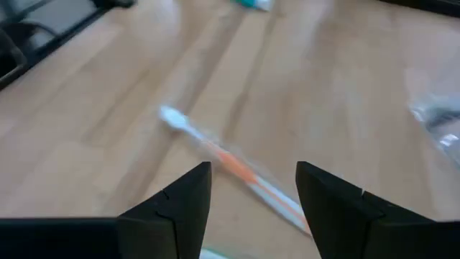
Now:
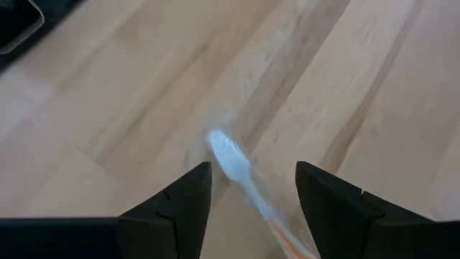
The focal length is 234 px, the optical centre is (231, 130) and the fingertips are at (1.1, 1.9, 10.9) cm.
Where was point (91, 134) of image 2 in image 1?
[74, 129]
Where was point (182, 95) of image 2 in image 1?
[137, 96]
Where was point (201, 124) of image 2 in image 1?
[154, 107]
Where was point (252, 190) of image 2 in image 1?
[192, 131]
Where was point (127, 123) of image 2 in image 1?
[101, 117]
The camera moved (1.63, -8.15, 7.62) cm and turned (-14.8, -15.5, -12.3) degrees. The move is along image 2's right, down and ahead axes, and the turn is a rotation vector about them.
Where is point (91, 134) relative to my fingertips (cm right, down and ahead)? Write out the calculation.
In image 1: (74, 129)
Lens distortion: small
With the camera's turn undone = (74, 129) rotated by (14.8, 15.5, 12.3) degrees = (158, 46)
Shift in y = 46 - 134 = -88 px
Pixels from centre = 46 - 130 = -84 px
Depth = (focal length × move down - pixels from centre × move ahead) / shift = (234 × (-8.15) - (-84) × 7.62) / (-88) = (-1907.1 - (-640.08)) / (-88) = -1267.02 / (-88) = 14.4 cm
Right of the camera = (x - centre x) × depth / focal length = (91 - 231) × 14.4 / 234 = -8.6 cm
Down from the camera = (y - centre y) × depth / focal length = (134 - 130) × 14.4 / 234 = 0.2 cm
From the fingertips = (right, down, depth) - fingertips = (-8.6, 0.2, 14.4) - (1.1, 1.9, 10.9) = (-9.7, -1.7, 3.5) cm
Between the fingers? no
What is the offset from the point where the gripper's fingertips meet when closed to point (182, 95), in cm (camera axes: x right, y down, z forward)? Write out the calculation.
In image 1: (137, 96)
Lens distortion: small
With the camera's turn undone = (137, 96) rotated by (14.8, 15.5, 12.3) degrees = (216, 22)
Shift in y = 22 - 95 = -73 px
Pixels from centre = 22 - 130 = -108 px
Depth = (focal length × move down - pixels from centre × move ahead) / shift = (234 × (-8.15) - (-108) × 7.62) / (-73) = (-1907.1 - (-822.96)) / (-73) = -1084.14 / (-73) = 14.9 cm
Right of the camera = (x - centre x) × depth / focal length = (182 - 231) × 14.9 / 234 = -3.1 cm
Down from the camera = (y - centre y) × depth / focal length = (95 - 130) × 14.9 / 234 = -2.2 cm
From the fingertips = (right, down, depth) - fingertips = (-3.1, -2.2, 14.9) - (1.1, 1.9, 10.9) = (-4.2, -4.1, 4.0) cm
Between the fingers? no
